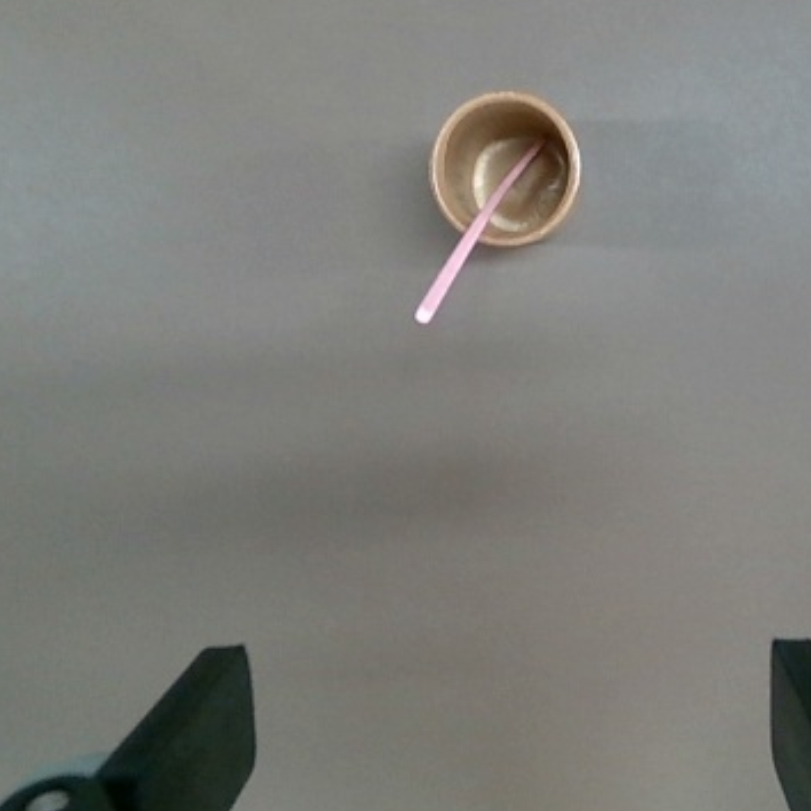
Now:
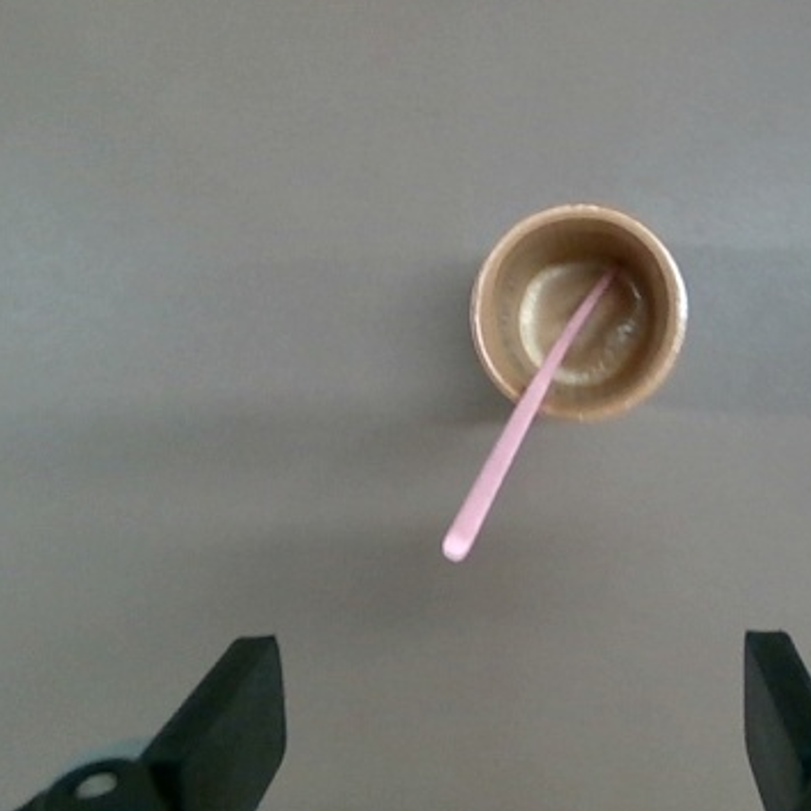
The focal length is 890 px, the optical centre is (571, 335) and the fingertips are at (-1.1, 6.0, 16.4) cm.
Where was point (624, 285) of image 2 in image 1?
[551, 153]
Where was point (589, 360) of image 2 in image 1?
[527, 212]
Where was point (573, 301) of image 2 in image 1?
[510, 166]
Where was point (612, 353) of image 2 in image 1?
[544, 206]
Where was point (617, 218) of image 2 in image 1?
[530, 100]
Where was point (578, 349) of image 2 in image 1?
[515, 202]
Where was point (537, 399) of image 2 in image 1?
[477, 233]
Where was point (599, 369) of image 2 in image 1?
[534, 219]
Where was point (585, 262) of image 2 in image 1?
[520, 137]
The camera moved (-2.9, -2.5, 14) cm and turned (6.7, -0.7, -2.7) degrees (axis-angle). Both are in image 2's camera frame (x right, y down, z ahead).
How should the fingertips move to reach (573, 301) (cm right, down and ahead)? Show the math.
In image 1: (510, 166)
Lens distortion: small
With the camera's turn undone = (510, 166) rotated by (-6.7, 0.7, 2.7) degrees = (527, 270)
Parallax in x = 527 - 573 = -46 px
Pixels from centre = 527 - 571 = -44 px
Depth = (focal length * move right - pixels from centre * move ahead) / parallax = (890 * (-2.9) - (-44) * 14) / (-46) = (-2581 - (-616)) / (-46) = -1965 / (-46) = 42.7 cm
Right of the camera = (x - centre x) * depth / focal length = (573 - 571) * 42.7 / 890 = 0.1 cm
Down from the camera = (y - centre y) * depth / focal length = (301 - 335) * 42.7 / 890 = -1.6 cm
From the fingertips = (right, down, depth) - fingertips = (0.1, -1.6, 42.7) - (-1.1, 6.0, 16.4) = (1.2, -7.6, 26.3) cm
Is that point where the fingertips would close? no
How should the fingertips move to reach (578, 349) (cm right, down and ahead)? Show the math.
In image 1: (515, 202)
Lens distortion: small
With the camera's turn undone = (515, 202) rotated by (-6.7, 0.7, 2.7) degrees = (530, 305)
Parallax in x = 530 - 578 = -48 px
Pixels from centre = 530 - 571 = -41 px
Depth = (focal length * move right - pixels from centre * move ahead) / parallax = (890 * (-2.9) - (-41) * 14) / (-48) = (-2581 - (-574)) / (-48) = -2007 / (-48) = 41.8 cm
Right of the camera = (x - centre x) * depth / focal length = (578 - 571) * 41.8 / 890 = 0.3 cm
Down from the camera = (y - centre y) * depth / focal length = (349 - 335) * 41.8 / 890 = 0.7 cm
From the fingertips = (right, down, depth) - fingertips = (0.3, 0.7, 41.8) - (-1.1, 6.0, 16.4) = (1.4, -5.3, 25.4) cm
Is that point where the fingertips would close? no
